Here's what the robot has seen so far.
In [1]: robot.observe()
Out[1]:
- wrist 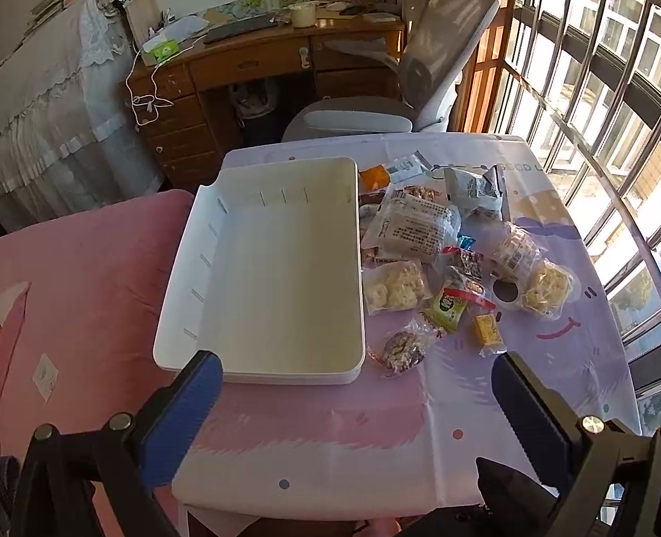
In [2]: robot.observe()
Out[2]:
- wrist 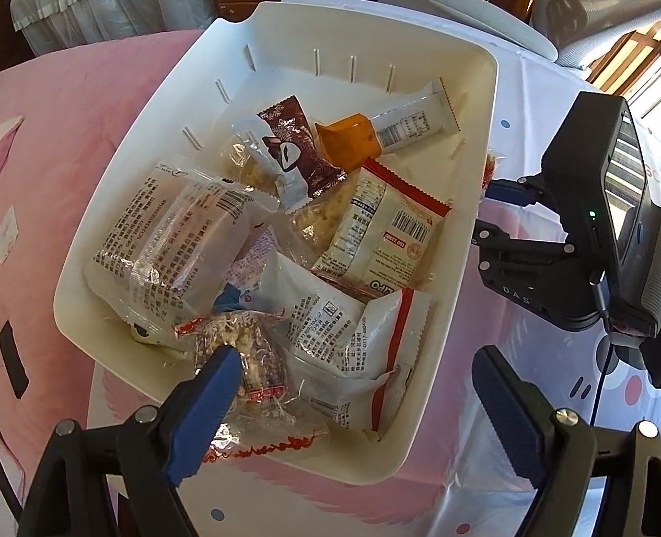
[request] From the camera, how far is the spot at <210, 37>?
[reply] approx. 21.7 cm
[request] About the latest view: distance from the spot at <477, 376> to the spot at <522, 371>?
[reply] approx. 16.5 cm
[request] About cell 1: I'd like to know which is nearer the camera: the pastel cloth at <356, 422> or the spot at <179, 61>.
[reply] the pastel cloth at <356, 422>
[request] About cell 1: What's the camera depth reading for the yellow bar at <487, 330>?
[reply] approx. 36.9 cm
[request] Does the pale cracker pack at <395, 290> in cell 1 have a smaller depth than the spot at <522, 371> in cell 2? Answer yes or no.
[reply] no
